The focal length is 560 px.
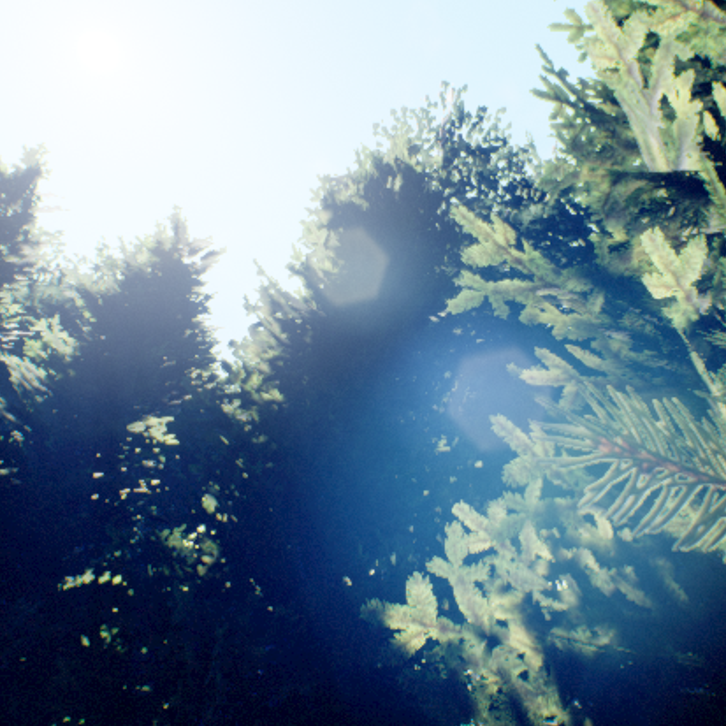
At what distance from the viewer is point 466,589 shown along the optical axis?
4.54m

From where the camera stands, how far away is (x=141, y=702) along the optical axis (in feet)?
27.9

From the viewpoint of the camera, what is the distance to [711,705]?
4298 millimetres

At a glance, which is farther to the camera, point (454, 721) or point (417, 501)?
point (417, 501)

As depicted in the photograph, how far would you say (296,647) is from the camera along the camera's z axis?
9043 millimetres

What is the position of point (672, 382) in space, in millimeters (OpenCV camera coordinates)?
(2978, 179, 5177)

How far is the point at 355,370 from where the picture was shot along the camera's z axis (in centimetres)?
1146

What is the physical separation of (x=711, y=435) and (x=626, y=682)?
198 inches

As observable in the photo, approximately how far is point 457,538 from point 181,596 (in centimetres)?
468

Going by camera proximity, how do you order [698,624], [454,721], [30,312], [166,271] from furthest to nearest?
1. [30,312]
2. [166,271]
3. [454,721]
4. [698,624]

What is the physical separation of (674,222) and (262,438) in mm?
7953

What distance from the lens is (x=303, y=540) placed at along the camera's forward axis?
10.7m

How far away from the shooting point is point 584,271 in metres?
4.30

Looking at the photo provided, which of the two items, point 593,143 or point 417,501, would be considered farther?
point 417,501

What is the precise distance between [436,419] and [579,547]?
6.48 metres

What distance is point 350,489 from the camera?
9696 mm

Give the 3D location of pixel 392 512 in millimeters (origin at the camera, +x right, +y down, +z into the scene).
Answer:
(553, 2530, 9858)

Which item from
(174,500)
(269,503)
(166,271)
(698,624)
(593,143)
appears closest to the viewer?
(698,624)

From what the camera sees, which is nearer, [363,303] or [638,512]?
[638,512]

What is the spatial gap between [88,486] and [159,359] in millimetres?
2979

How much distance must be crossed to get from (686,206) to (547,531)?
2706 millimetres

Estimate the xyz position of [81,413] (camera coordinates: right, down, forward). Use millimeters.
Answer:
(-5778, 1002, 12385)

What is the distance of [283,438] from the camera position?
10581mm
